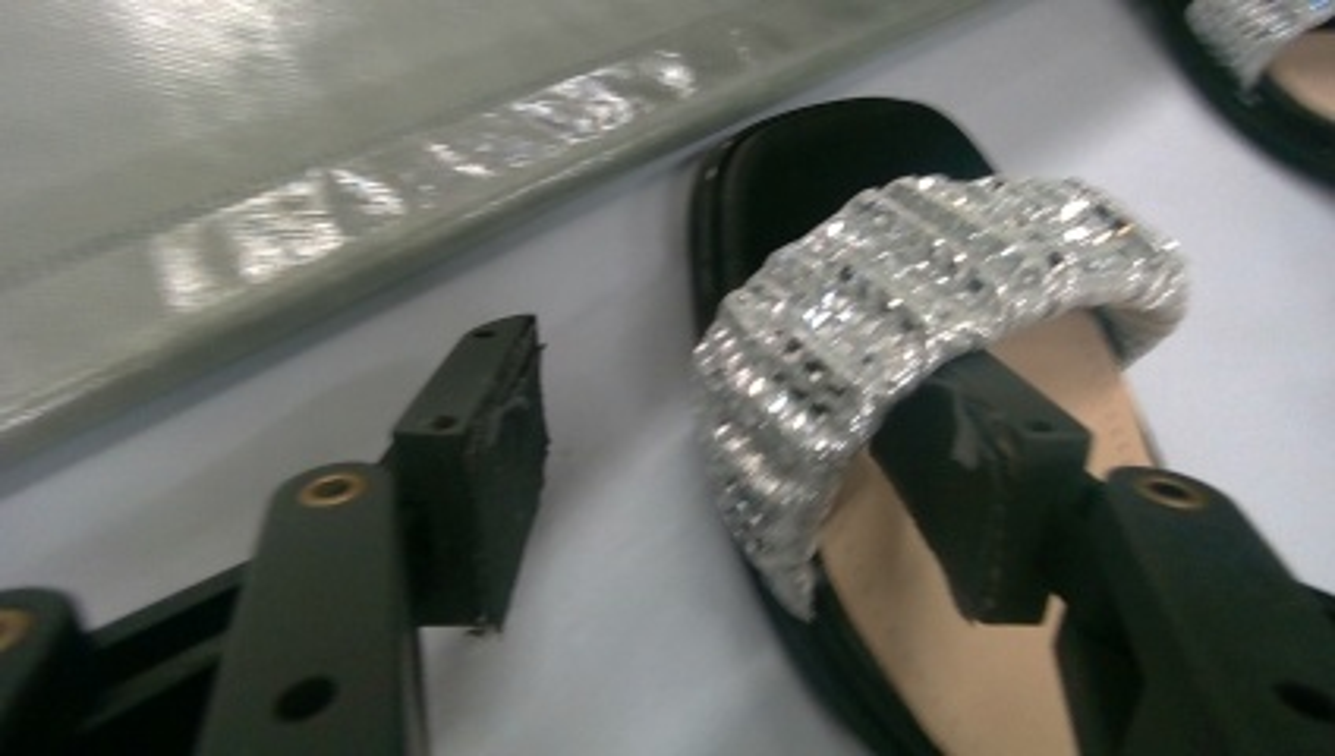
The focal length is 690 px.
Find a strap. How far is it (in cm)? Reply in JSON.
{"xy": [927, 297], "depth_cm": 8.9}
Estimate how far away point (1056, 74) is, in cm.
20.1
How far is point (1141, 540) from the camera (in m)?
0.060
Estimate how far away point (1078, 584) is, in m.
0.069
